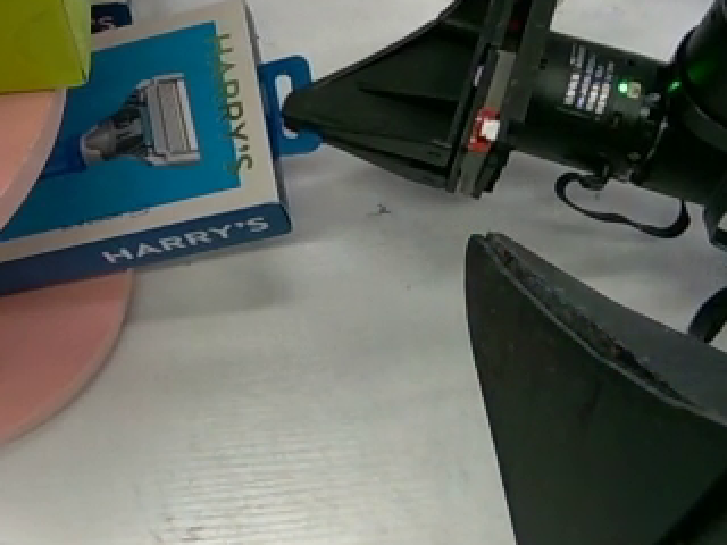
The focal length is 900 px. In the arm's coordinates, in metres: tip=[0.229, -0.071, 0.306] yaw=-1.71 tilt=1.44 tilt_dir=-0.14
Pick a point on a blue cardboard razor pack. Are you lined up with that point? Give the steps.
Blue cardboard razor pack: at (164, 169)
Where the gripper would land if it went straight down: (250, 527)
Gap right in the image ≈ -0.038 m
Gap up in the image ≈ 0.129 m
Image right, in the arm's axes = (cos(yaw), sin(yaw)) = (cos(-1.71), sin(-1.71)) = (-0.139, -0.990)
Image up, in the arm's axes = (-sin(yaw), cos(yaw)) = (0.990, -0.139)
Move = gap right × image right + gap up × image up = -0.038 × (-0.139, -0.990) + 0.129 × (0.990, -0.139) = (0.133, 0.020) m
Goal = tip + move = (0.229, -0.071) + (0.133, 0.020) = (0.362, -0.051) m
Length of the move = √(0.133² + 0.020²) = 0.134 m
Lined up (within 0.02 m)? 0.134 ≥ 0.02, so no
